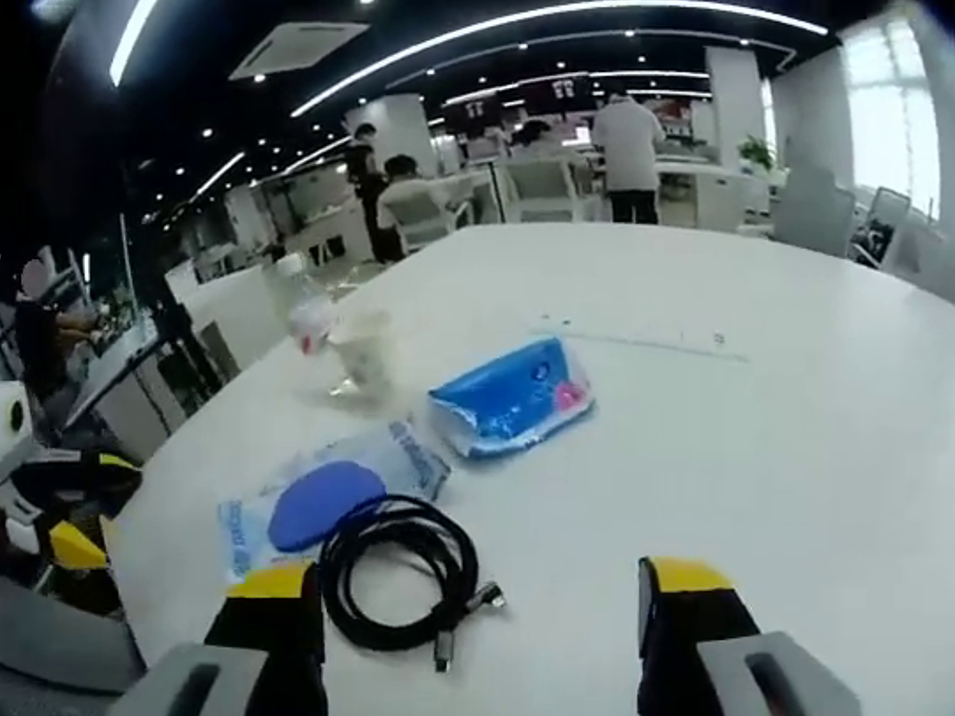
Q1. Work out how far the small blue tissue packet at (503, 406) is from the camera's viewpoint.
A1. approximately 321 mm

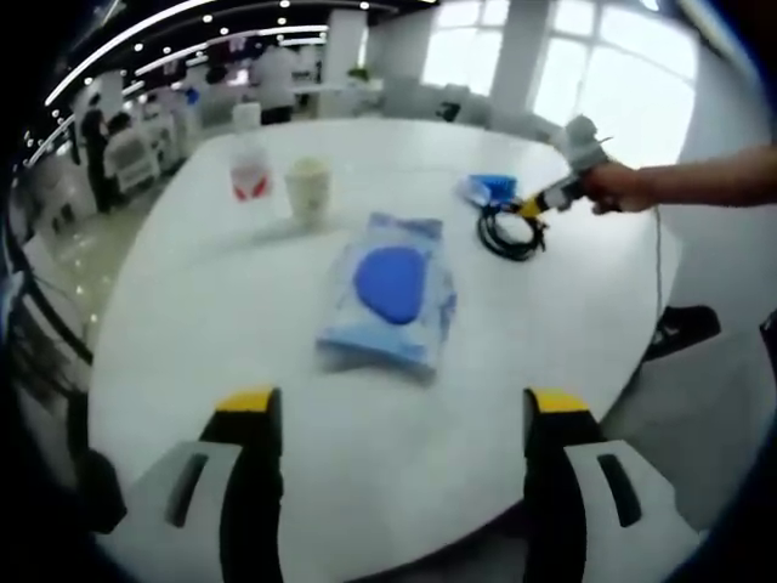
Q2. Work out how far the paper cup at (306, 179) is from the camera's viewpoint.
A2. approximately 280 mm

